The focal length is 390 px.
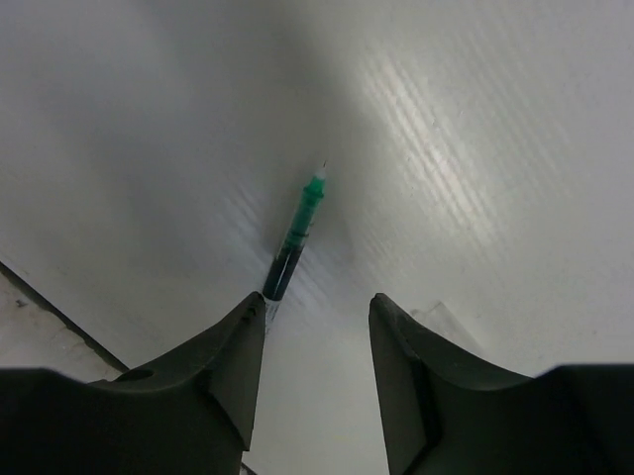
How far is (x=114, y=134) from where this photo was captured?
147 mm

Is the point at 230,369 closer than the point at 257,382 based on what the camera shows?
Yes

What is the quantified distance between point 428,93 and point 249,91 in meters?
0.065

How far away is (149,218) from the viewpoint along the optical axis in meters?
0.161

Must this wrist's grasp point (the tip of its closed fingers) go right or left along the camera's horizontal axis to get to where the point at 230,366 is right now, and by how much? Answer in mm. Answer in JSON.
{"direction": "left", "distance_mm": 19}

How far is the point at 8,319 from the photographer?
0.583 feet

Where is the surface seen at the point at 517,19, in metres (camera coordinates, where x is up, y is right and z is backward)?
(0.075, 0.067, -0.131)

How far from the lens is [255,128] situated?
0.147 metres

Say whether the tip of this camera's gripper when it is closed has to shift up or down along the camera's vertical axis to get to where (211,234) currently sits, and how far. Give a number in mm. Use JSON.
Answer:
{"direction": "up", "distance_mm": 26}

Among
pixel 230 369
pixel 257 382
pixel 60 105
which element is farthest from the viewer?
pixel 60 105

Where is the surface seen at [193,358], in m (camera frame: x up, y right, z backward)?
(-0.026, -0.028, -0.084)

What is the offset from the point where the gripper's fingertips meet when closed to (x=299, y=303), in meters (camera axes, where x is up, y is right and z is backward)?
(-0.005, -0.008, -0.029)

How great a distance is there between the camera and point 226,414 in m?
0.083

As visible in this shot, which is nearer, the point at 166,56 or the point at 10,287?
the point at 166,56

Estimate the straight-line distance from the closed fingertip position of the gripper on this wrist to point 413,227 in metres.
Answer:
0.051

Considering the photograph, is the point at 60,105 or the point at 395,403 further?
the point at 60,105

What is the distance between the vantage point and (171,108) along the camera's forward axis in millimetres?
144

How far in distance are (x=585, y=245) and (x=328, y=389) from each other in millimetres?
137

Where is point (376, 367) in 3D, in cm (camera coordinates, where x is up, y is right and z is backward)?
(-4.1, 1.8, -12.5)

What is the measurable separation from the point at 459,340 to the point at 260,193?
0.117 m

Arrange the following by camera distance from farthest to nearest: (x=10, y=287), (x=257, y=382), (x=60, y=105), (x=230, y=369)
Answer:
(x=10, y=287) > (x=60, y=105) > (x=257, y=382) > (x=230, y=369)

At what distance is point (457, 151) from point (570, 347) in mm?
117

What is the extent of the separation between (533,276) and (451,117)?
0.269 ft

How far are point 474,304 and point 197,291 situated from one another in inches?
4.96

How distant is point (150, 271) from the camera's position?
172 mm

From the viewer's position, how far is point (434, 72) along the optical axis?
138 millimetres

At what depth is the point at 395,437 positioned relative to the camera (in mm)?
96
